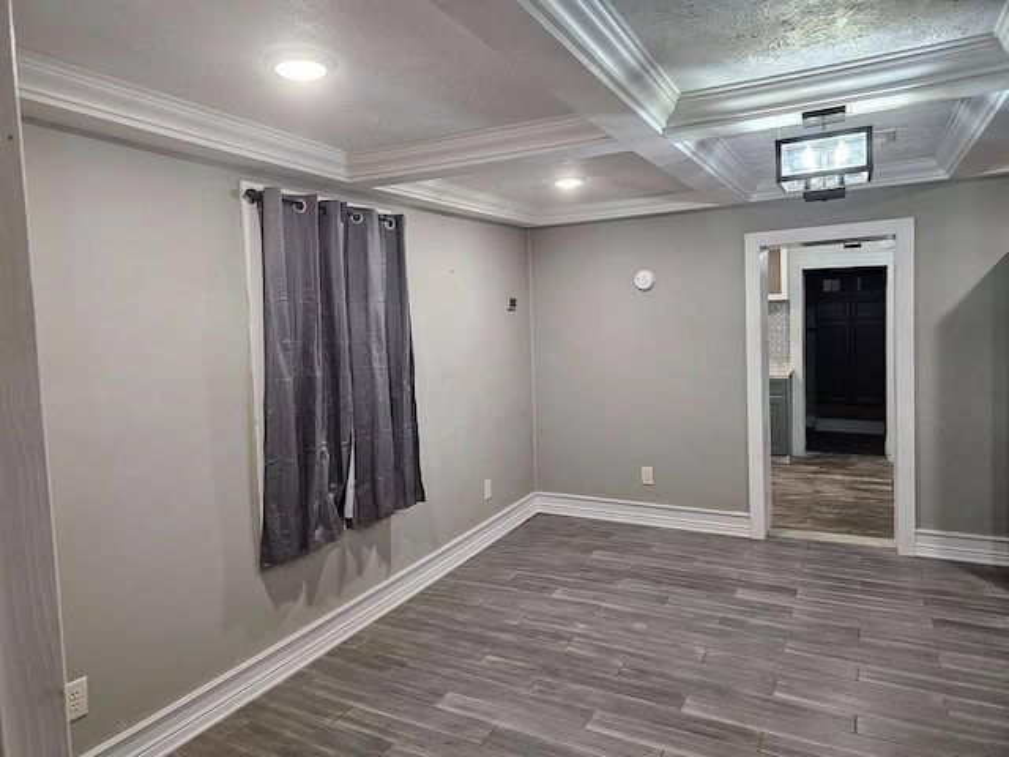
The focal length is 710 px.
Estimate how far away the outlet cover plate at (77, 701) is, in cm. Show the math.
Edge pixels: (76, 678), (78, 720)
True size ~ 13.9 cm
Apparent size = sqrt((78 - 76)**2 + (720 - 678)**2) = 42 px
Depth = focal length * true size / apparent size = 710 * 13.9 / 42 = 235.0 cm
